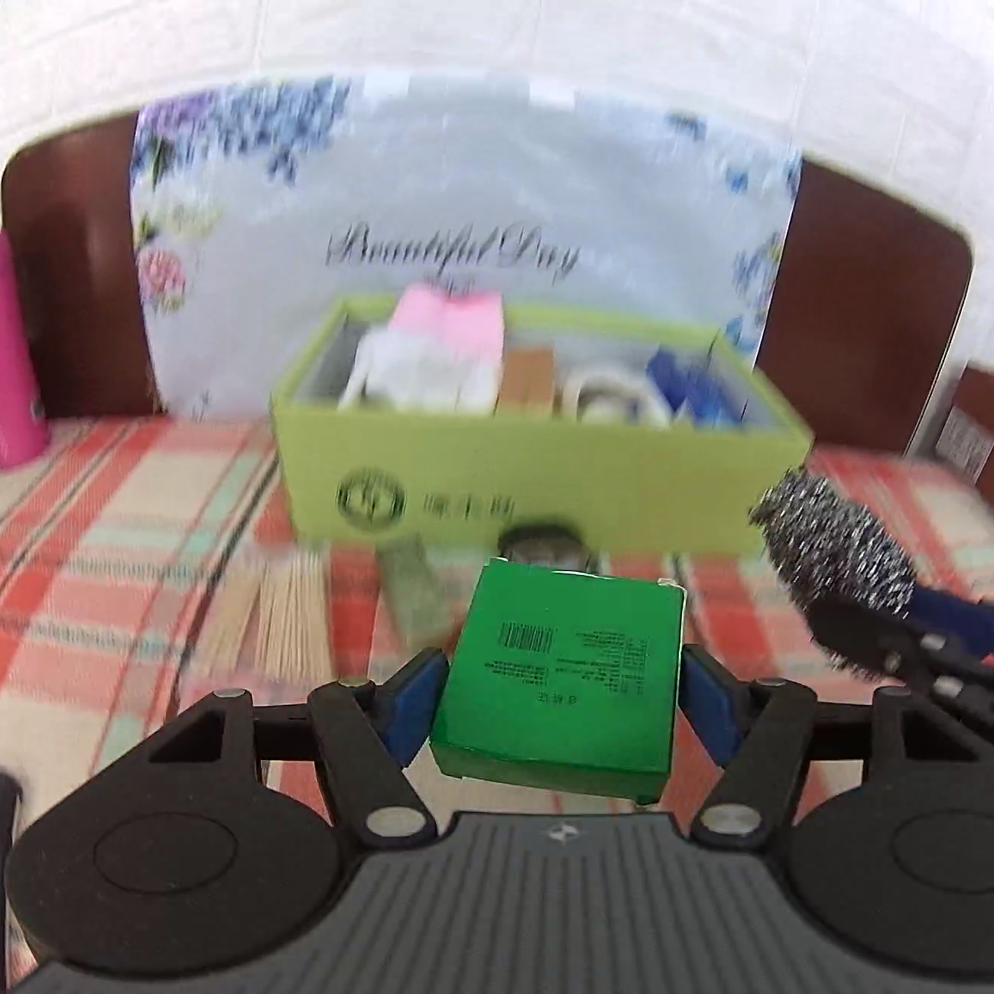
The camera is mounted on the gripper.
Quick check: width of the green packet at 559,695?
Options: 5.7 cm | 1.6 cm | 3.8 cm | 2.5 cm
5.7 cm
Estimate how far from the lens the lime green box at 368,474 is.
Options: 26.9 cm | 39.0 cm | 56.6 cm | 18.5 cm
26.9 cm
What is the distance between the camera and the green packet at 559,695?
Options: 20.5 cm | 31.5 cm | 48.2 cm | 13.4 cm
13.4 cm
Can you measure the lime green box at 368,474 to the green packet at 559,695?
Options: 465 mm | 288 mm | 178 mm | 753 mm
178 mm
